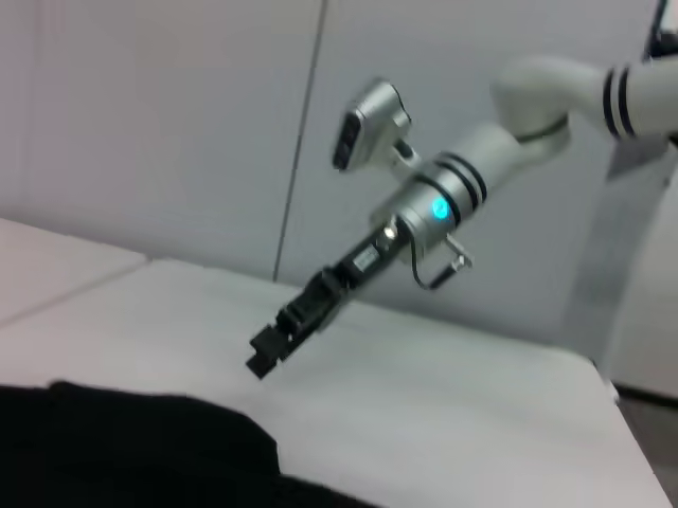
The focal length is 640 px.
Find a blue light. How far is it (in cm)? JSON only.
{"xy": [439, 206], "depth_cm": 50.7}
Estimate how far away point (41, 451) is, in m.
0.400
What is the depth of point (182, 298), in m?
0.758
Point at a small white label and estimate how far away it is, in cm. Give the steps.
Location: (368, 256)
Edges: (356, 267), (375, 249)
Size in the image = √((375 − 356)² + (267 − 249)²) = 26 px
Real size ≈ 2.1 cm
Distance = focal length × real size / size in the image = 640 × 2.1 / 26 = 51.7 cm
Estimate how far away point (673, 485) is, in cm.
173.2
